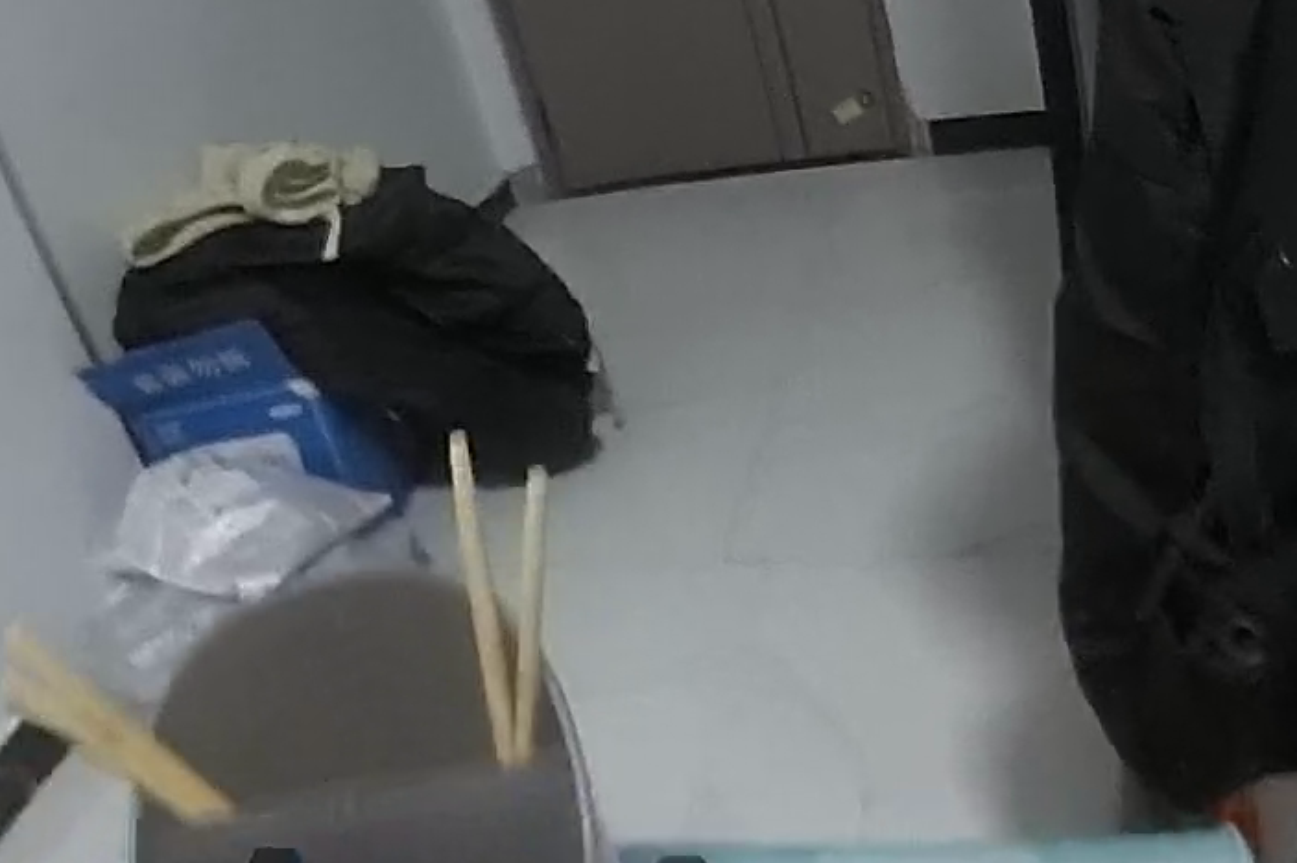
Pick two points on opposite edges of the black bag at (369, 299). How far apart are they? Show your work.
Real span ≈ 52.2 cm
Edge pixels: (212, 233), (591, 393)
Apparent span = √((591 - 212)² + (393 - 233)²) = 411 px
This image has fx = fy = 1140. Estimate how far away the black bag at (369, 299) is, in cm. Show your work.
Depth = focal length × real span / apparent span = 1140 × 52.2 / 411 = 144.8 cm
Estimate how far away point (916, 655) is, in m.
1.032
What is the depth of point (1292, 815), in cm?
57.1
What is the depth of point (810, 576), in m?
1.180
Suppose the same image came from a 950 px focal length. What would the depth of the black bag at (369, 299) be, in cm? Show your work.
Depth = focal length × real span / apparent span = 950 × 52.2 / 411 = 120.7 cm
